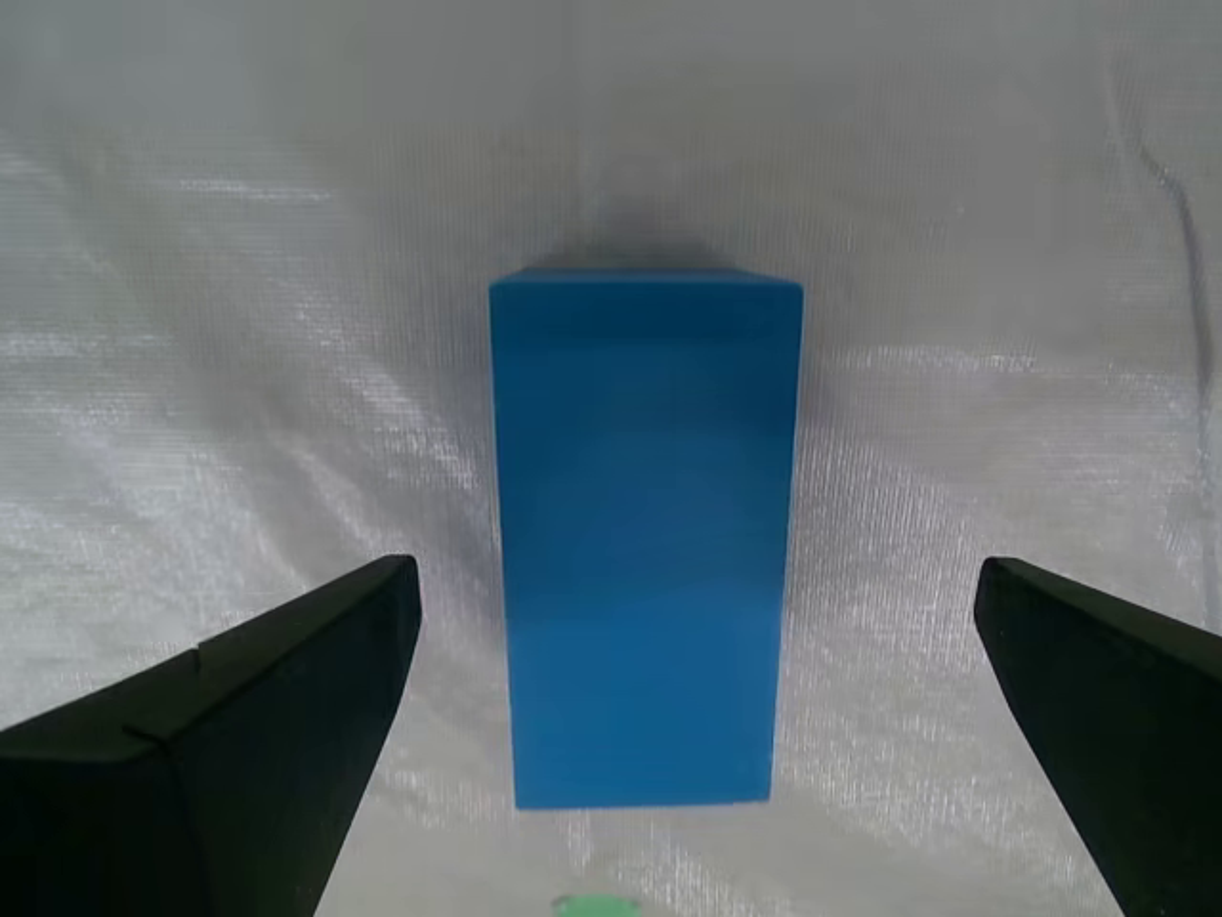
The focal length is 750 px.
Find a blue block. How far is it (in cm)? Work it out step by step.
Location: (646, 386)
Endpoints: (503, 540), (785, 540)
Size in the image = 785 - 503 = 282 px
Physical size ≈ 3.8 cm
Depth = focal length × physical size / size in the image = 750 × 3.8 / 282 = 10.1 cm
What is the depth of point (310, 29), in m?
0.112
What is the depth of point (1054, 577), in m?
0.095
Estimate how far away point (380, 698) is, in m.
0.093
